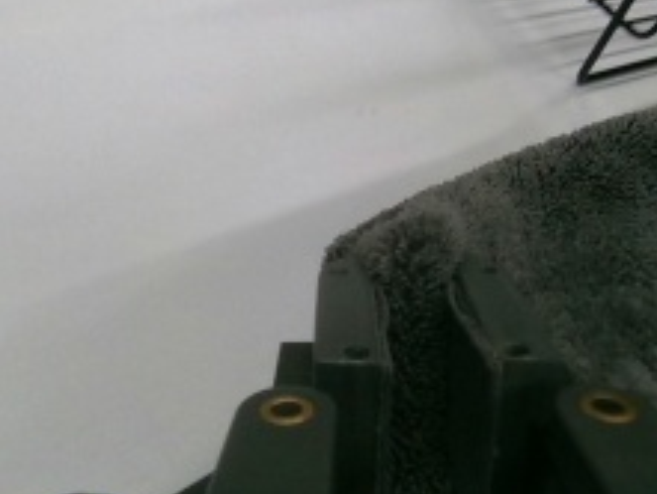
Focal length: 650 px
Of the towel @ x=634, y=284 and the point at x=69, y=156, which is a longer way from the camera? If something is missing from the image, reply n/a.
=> The point at x=69, y=156.
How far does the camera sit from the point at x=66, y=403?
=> 165 millimeters.
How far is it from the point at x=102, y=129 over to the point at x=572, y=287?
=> 165 millimeters.
